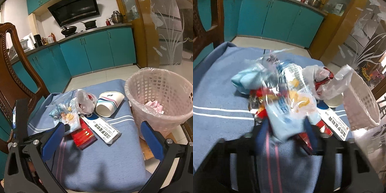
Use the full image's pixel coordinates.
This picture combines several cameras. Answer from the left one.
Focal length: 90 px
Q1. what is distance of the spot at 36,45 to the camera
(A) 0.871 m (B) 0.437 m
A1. (A)

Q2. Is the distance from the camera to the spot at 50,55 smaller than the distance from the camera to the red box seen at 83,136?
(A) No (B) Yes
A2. (A)

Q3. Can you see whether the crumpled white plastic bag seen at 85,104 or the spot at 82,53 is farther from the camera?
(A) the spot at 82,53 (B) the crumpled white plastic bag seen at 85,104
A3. (A)

